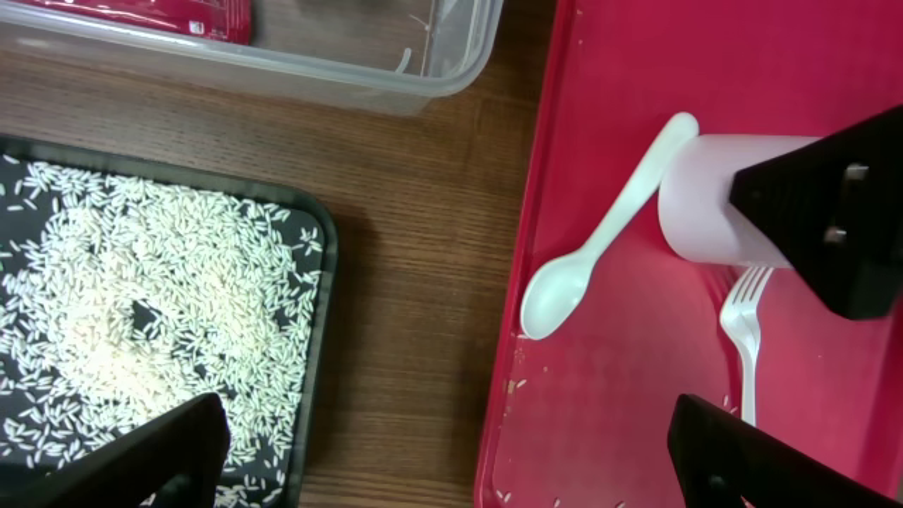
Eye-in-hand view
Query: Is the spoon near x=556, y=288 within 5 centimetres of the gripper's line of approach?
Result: no
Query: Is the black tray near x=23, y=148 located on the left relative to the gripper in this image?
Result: yes
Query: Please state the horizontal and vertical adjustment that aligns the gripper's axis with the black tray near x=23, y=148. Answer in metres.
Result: To center the black tray near x=23, y=148 on the tool axis, the gripper moves 0.198 metres left and 0.024 metres up.
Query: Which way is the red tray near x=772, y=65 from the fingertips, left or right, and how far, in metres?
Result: Lining my fingers up with the red tray near x=772, y=65 takes a sideways move of 0.197 metres right.
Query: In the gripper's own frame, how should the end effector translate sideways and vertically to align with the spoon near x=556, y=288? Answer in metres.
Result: The in-plane displacement from the gripper axis to the spoon near x=556, y=288 amounts to 0.059 metres right and 0.059 metres down.
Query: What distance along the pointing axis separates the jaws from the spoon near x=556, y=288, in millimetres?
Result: In the gripper's forward direction, the gap from the tips to the spoon near x=556, y=288 measures 155 millimetres.
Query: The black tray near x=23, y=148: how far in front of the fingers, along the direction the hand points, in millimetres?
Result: Only counting the approach direction, the black tray near x=23, y=148 is forward of the fingertip plane by 139 millimetres.
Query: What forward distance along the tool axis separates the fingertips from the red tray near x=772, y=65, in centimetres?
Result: Only counting the approach direction, the red tray near x=772, y=65 is forward of the fingertip plane by 23.2 centimetres.
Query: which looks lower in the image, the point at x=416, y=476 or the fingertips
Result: In the image, the point at x=416, y=476 appears lower than the fingertips.
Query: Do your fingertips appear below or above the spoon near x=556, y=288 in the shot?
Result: The fingertips appear below the spoon near x=556, y=288 in the shot.
